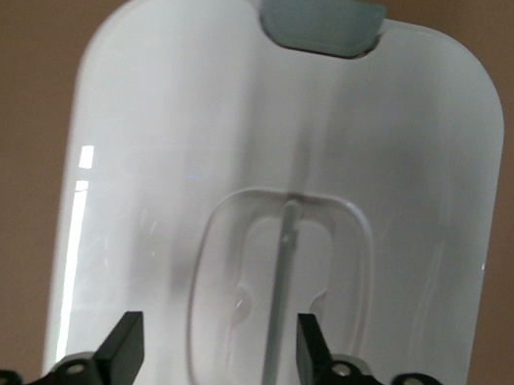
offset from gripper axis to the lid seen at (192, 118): Left by 2 cm; up by 10 cm.
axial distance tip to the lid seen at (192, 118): 8 cm.
